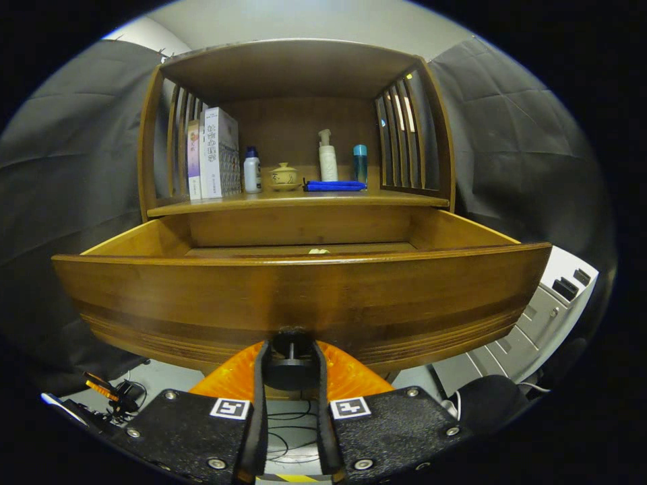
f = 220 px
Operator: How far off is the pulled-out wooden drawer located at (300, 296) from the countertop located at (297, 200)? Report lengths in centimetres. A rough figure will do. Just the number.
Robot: 22
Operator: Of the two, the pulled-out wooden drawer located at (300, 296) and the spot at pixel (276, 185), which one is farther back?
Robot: spot at pixel (276, 185)
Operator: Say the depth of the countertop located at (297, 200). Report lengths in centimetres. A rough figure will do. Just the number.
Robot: 32
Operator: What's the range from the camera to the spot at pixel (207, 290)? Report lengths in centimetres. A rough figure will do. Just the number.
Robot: 13
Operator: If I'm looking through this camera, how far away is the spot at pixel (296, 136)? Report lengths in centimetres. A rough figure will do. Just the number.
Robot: 59
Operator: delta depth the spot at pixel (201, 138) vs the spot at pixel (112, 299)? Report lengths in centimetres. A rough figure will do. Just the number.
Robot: 28
